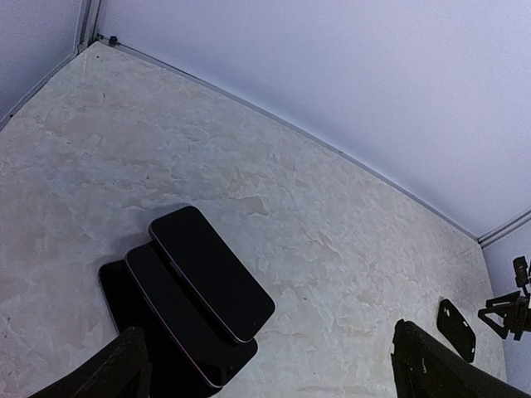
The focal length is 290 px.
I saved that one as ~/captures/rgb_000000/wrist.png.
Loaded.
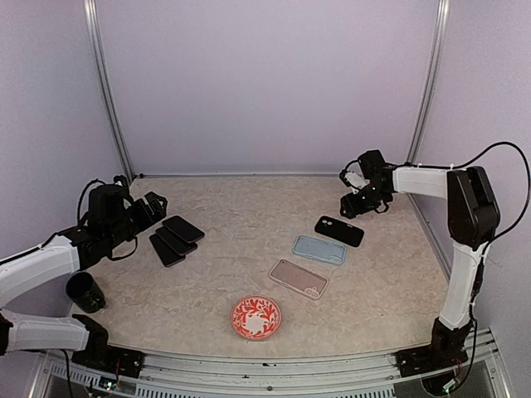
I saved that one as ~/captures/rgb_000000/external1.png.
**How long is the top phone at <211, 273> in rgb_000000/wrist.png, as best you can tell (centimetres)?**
14.6

